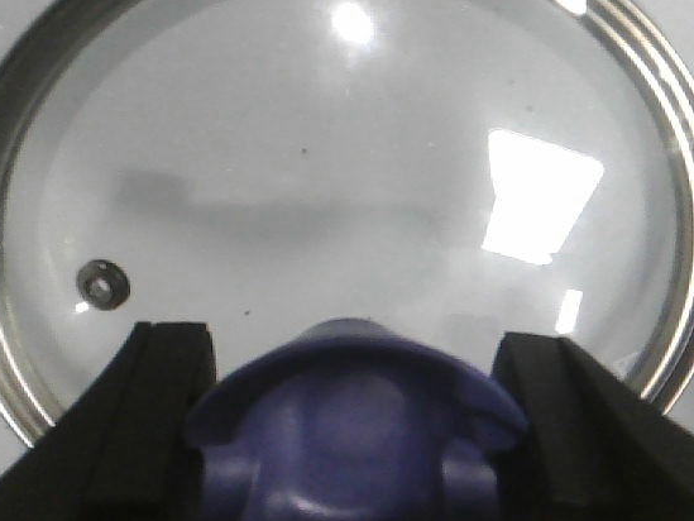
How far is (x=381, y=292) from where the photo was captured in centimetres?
16.9

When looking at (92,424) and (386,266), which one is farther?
(386,266)

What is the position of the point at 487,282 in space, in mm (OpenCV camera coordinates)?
(38, 6, 167)

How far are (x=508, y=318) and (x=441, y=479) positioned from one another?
0.276ft

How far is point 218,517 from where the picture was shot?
0.094m

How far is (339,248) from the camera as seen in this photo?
16.2 centimetres

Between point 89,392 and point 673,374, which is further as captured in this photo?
point 673,374

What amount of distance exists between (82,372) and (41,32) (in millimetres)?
91

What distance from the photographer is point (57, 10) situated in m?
0.126

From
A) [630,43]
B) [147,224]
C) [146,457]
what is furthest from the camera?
[147,224]

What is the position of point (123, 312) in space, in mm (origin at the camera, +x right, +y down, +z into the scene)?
(-60, 14, 167)

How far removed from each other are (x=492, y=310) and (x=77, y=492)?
0.120m

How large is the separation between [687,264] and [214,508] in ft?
0.430

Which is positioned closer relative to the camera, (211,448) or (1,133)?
(211,448)

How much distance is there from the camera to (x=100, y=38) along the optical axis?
13.1cm

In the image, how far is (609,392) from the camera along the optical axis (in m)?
0.089

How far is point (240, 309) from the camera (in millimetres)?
169

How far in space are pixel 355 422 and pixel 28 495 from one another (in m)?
0.043

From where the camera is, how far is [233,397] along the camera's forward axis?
0.296ft

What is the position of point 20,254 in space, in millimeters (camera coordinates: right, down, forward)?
(-81, -2, 156)

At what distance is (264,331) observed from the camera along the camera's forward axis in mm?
173

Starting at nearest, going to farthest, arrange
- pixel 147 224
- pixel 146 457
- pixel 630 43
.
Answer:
pixel 146 457 → pixel 630 43 → pixel 147 224

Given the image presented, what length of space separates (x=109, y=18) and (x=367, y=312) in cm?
9.6
